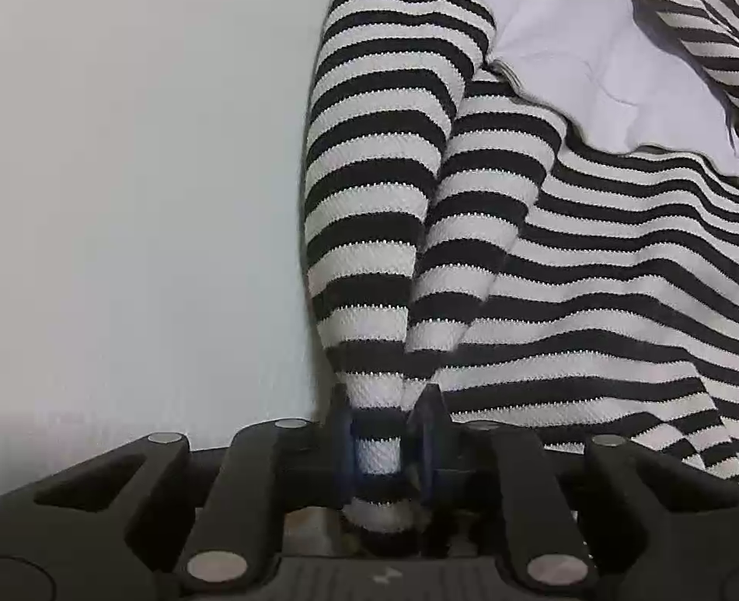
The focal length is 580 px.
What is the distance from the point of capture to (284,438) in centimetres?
10.2

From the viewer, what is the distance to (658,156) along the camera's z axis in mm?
215

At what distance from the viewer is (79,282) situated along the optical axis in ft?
0.526

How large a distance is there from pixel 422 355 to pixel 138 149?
112 mm

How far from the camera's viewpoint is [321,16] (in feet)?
0.686

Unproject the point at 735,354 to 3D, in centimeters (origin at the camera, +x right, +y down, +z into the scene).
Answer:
(14.9, 2.5, 20.2)

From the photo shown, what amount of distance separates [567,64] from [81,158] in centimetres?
18.1

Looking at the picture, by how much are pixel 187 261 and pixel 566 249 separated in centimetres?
12.3

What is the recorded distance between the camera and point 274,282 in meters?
0.179

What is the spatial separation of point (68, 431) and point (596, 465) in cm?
14.0

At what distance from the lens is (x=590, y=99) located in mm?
205

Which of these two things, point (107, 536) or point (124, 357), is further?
point (124, 357)

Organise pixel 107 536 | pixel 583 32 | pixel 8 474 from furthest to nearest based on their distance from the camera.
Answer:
pixel 583 32, pixel 8 474, pixel 107 536

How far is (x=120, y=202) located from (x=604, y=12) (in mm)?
225

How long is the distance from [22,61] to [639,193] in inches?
9.35

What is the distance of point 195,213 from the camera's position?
0.176 m

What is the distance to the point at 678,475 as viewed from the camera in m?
0.081

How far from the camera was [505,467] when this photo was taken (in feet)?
0.284

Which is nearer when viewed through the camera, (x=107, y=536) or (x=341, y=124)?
(x=107, y=536)

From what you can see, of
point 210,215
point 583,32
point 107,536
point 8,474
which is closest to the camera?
point 107,536

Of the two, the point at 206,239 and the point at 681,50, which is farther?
the point at 681,50

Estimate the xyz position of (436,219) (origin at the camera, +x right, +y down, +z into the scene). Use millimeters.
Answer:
(19, -23, 166)

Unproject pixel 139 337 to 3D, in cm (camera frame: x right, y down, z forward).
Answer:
(-6.8, 1.2, 16.3)
